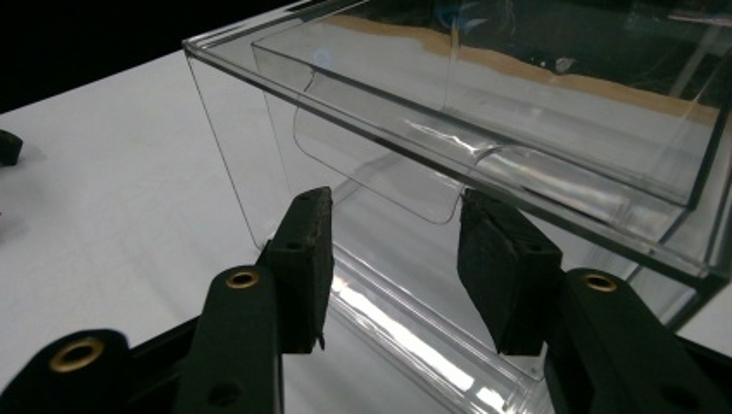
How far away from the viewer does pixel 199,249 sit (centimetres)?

The camera is 21.0 cm from pixel 199,249.

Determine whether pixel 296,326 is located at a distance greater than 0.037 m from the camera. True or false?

true

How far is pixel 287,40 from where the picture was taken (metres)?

0.150 m or so.

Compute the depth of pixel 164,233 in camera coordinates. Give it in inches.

Approximately 8.7 in.

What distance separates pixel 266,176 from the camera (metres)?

0.174 m, roughly.

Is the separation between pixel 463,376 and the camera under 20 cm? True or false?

true

